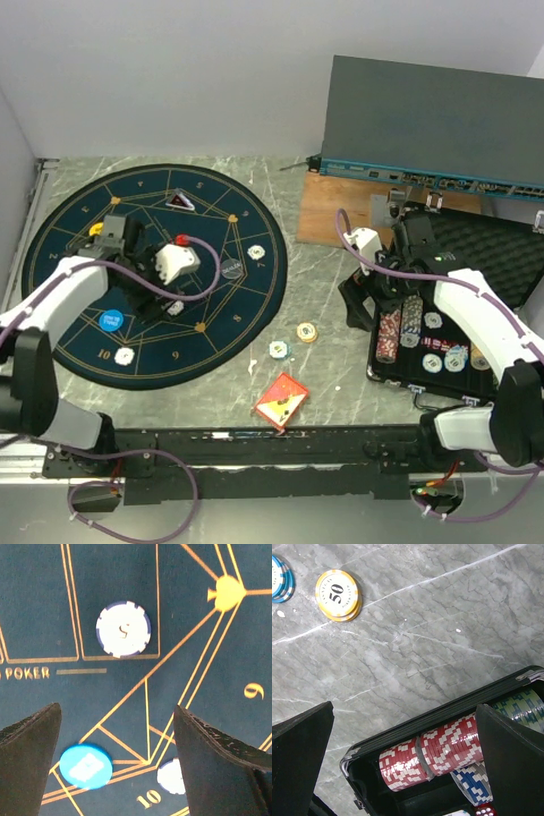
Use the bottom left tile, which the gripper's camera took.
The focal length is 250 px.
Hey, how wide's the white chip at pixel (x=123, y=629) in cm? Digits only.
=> 3.9
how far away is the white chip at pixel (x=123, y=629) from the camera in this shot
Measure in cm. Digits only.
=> 17.9
